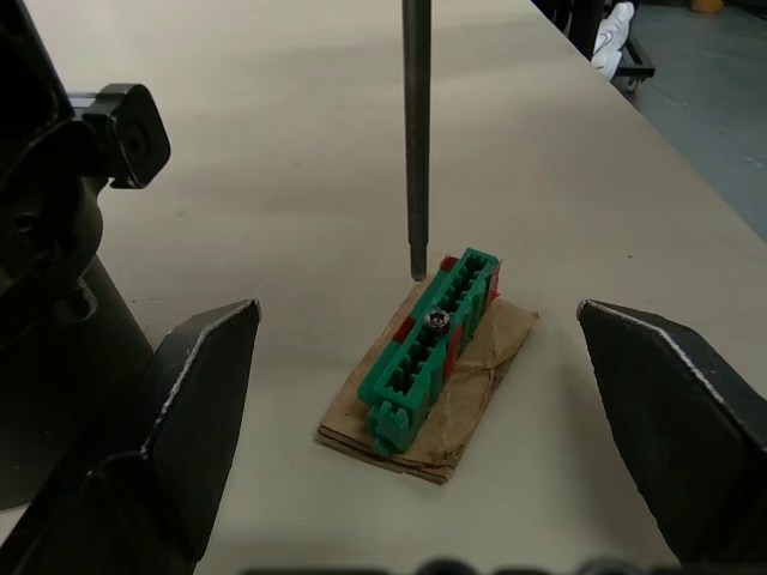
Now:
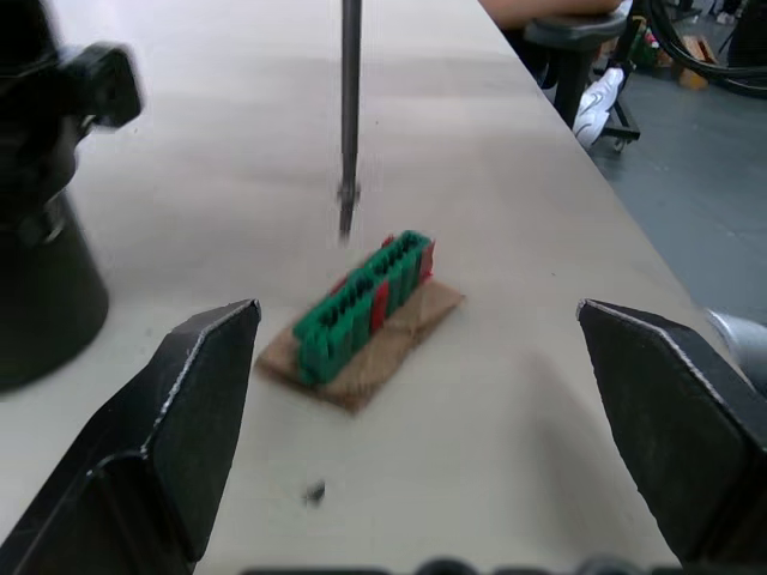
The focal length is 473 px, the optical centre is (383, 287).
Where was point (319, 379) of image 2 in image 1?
[397, 449]
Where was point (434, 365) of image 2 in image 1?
[524, 414]
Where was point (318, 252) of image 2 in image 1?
[366, 281]
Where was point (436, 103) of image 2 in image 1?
[462, 79]
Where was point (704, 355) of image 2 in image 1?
on the gripper
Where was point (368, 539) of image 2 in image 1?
out of view
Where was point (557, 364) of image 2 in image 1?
hidden
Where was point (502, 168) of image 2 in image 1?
[551, 151]
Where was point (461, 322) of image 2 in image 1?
[545, 354]
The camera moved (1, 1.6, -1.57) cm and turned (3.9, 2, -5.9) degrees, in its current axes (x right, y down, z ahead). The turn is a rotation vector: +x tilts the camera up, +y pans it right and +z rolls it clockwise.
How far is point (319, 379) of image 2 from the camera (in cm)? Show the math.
Same point in image 1: (397, 449)
Lens distortion: small
Corrected for the turn = (397, 449) rotated by (-3.9, -2, 5.9) degrees = (362, 486)
Shift in y = 486 - 379 = 107 px
Pixels from centre = 486 - 287 = 199 px
Depth = (focal length * move down - pixels from centre * move ahead) / shift = (473 * 1.6 - 199 * (-1.57)) / 107 = (756.8 - (-312.43)) / 107 = 1069.23 / 107 = 10.0 cm
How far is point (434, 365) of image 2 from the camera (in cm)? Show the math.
Same point in image 1: (524, 414)
Lens distortion: small
Corrected for the turn = (524, 414) rotated by (-3.9, -2, 5.9) degrees = (494, 461)
Shift in y = 461 - 365 = 96 px
Pixels from centre = 461 - 287 = 174 px
Depth = (focal length * move down - pixels from centre * move ahead) / shift = (473 * 1.6 - 174 * (-1.57)) / 96 = (756.8 - (-273.18)) / 96 = 1029.98 / 96 = 10.7 cm
